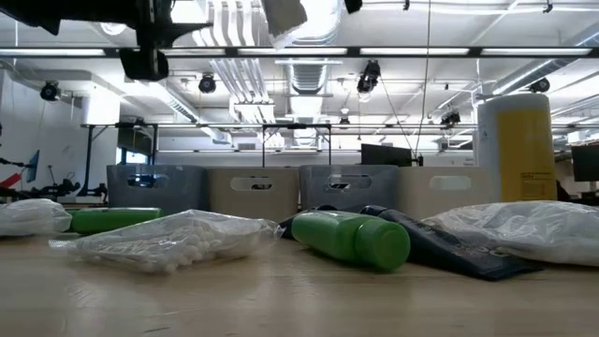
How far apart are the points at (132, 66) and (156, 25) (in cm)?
5.9
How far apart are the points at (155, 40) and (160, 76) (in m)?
0.051
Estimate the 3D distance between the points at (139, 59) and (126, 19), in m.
0.055
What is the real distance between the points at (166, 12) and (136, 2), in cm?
8.6
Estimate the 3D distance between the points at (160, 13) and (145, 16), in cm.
6.4
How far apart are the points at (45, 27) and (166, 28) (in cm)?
15.4
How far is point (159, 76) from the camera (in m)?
0.415
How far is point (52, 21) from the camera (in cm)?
39.0
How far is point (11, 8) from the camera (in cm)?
38.0
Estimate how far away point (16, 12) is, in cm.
38.8
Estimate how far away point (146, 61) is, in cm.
37.9
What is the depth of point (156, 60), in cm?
43.1
